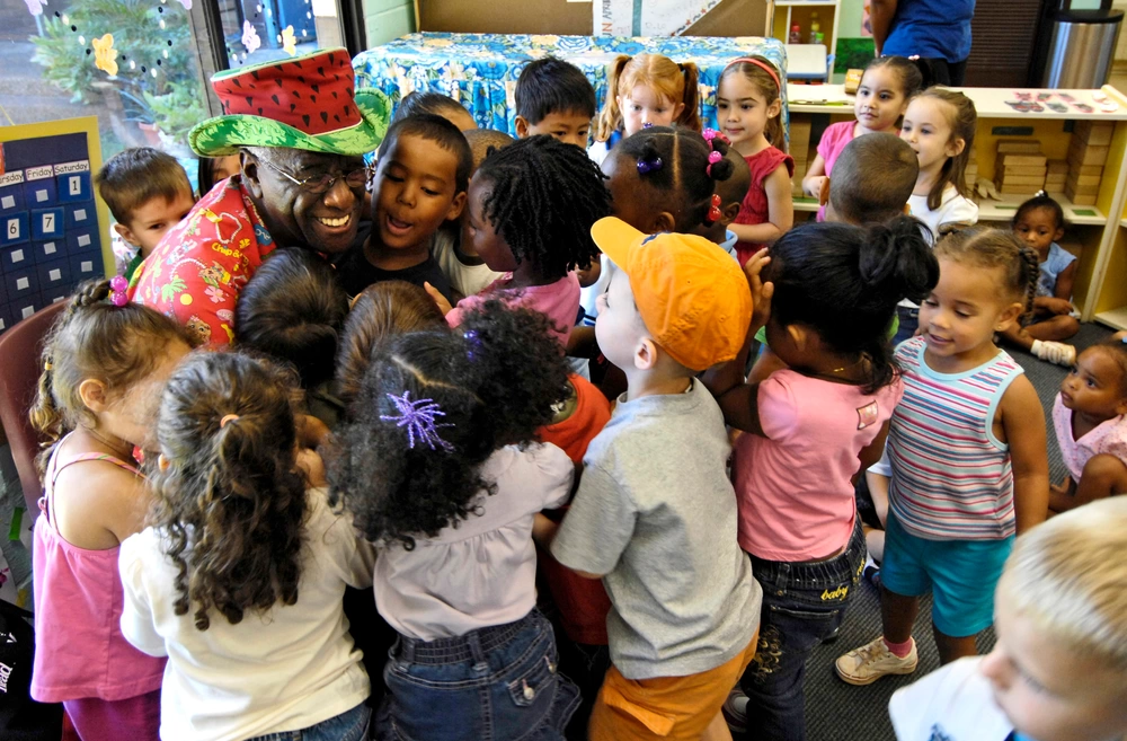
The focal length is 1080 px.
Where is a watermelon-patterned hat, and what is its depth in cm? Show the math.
Location: (294, 107)
Edge pixels: (188, 134), (389, 103)
Span in pixels = √((389 − 188)² + (134 − 103)²) = 203 px
Real span ≈ 33.2 cm
Depth = focal length × real span / span in pixels = 1080 × 33.2 / 203 = 176.6 cm
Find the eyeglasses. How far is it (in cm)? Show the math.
Location: (324, 179)
Edge pixels: (258, 160), (367, 181)
Span in pixels = √((367 − 258)² + (181 − 160)²) = 111 px
Real span ≈ 18.1 cm
Depth = focal length × real span / span in pixels = 1080 × 18.1 / 111 = 176.1 cm
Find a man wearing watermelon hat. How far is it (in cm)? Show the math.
Location: (271, 184)
Edge pixels: (176, 317), (349, 58)
Span in pixels = √((349 − 176)² + (317 − 58)²) = 311 px
Real span ≈ 50.7 cm
Depth = focal length × real span / span in pixels = 1080 × 50.7 / 311 = 176.1 cm
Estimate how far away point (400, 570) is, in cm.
141.7
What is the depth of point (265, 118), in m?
1.73
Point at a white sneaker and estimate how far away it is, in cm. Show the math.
Location: (873, 663)
Edge pixels: (836, 668), (919, 658)
Span in pixels = √((919 − 836)² + (668 − 658)²) = 84 px
Real span ≈ 16.4 cm
Depth = focal length × real span / span in pixels = 1080 × 16.4 / 84 = 210.9 cm
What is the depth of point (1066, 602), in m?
1.05
